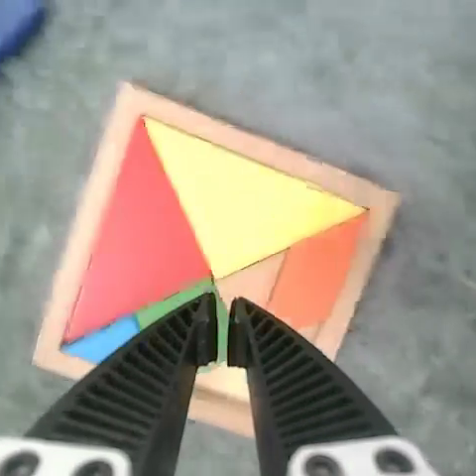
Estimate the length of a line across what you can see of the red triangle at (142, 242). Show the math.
Physical size ≈ 4.6 cm
Edges: (99, 228), (207, 264)
Size in pixels = √((207 - 99)² + (264 - 228)²) = 114 px
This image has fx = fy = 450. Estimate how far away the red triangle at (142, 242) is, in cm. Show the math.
Distance = focal length × physical size / size in pixels = 450 × 4.6 / 114 = 18.2 cm
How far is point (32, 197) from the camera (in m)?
0.19
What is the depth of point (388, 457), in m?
0.08
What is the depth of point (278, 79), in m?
0.19
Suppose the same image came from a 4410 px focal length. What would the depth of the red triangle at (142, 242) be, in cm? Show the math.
Distance = focal length × physical size / size in pixels = 4410 × 4.6 / 114 = 177.9 cm
